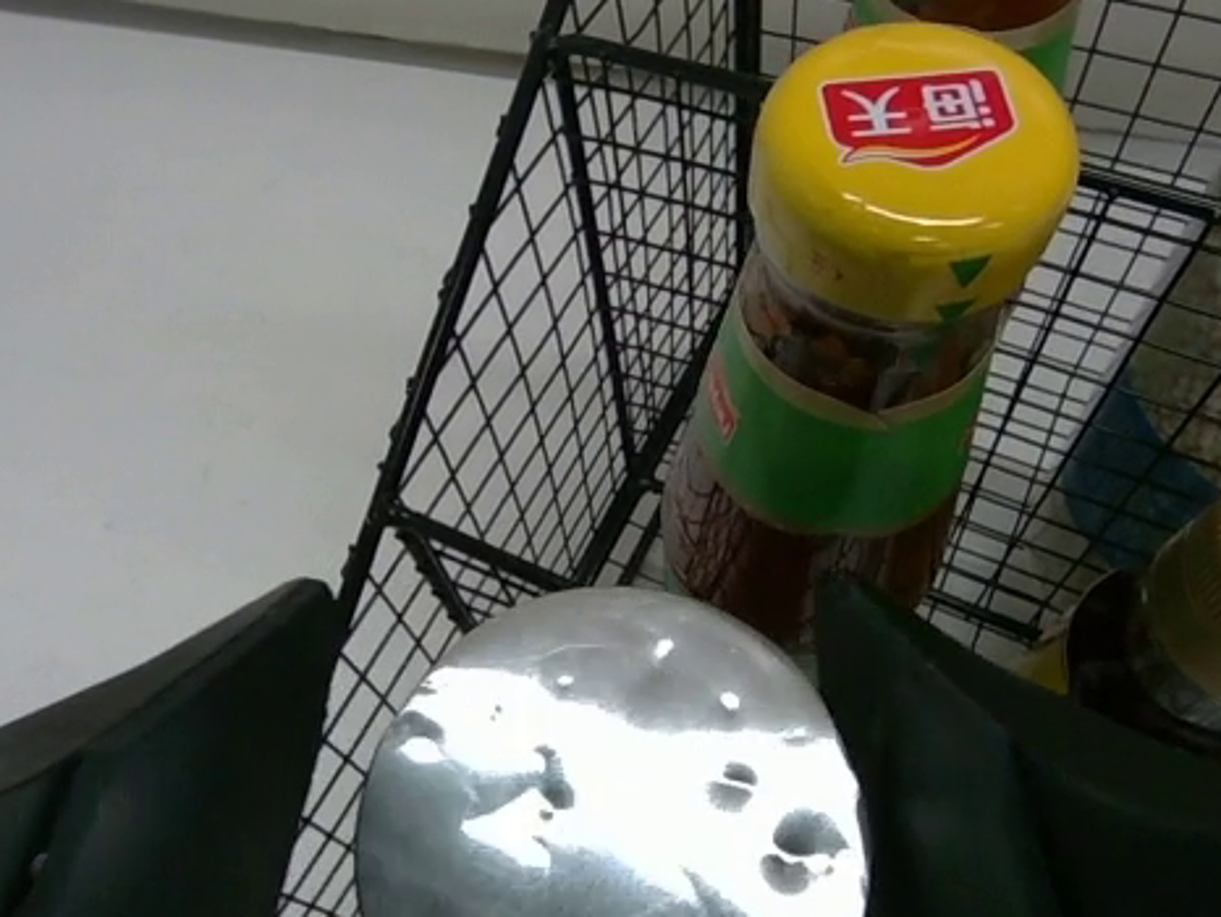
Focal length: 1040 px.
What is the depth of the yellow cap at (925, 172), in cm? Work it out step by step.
Actual span: about 3.2 cm
Edges: (753, 172), (1075, 172)
Span in pixels = 1075 - 753 = 322 px
Depth = focal length * actual span / span in pixels = 1040 * 3.2 / 322 = 10.3 cm
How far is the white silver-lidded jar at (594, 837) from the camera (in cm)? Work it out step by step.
Actual span: about 5.0 cm
Edges: (357, 837), (860, 837)
Span in pixels = 860 - 357 = 503 px
Depth = focal length * actual span / span in pixels = 1040 * 5.0 / 503 = 10.3 cm
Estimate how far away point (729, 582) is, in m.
0.170
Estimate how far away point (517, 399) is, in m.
0.364
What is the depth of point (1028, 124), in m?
0.104
